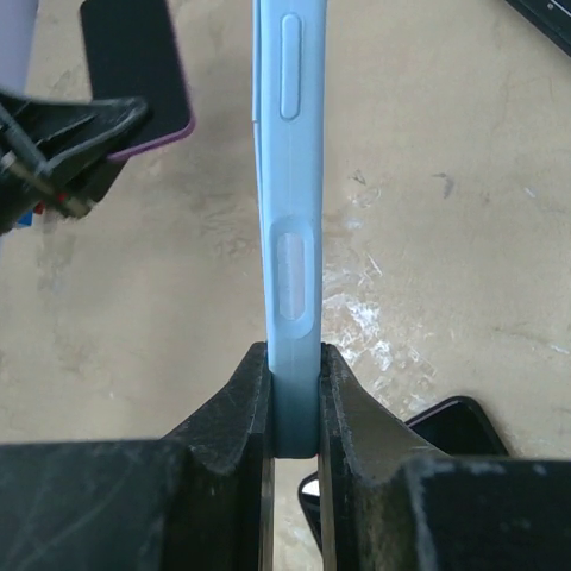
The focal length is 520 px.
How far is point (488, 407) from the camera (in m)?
0.322
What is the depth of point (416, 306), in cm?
35.8
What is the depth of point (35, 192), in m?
0.355
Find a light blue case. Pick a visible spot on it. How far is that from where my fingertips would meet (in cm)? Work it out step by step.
Where the fingertips would meet: at (295, 384), depth ≈ 14.8 cm
Light blue case: at (287, 112), depth ≈ 9.5 cm
Ahead = object depth - fingertip depth = 9.5 - 14.8 = -5.3 cm
Right of the fingertips ≈ -0.1 cm
Down from the fingertips ≈ -5.9 cm
Total distance = √(ahead² + right² + down²) = √((-5.3)² + (-0.1)² + (-5.9)²) = 7.9 cm
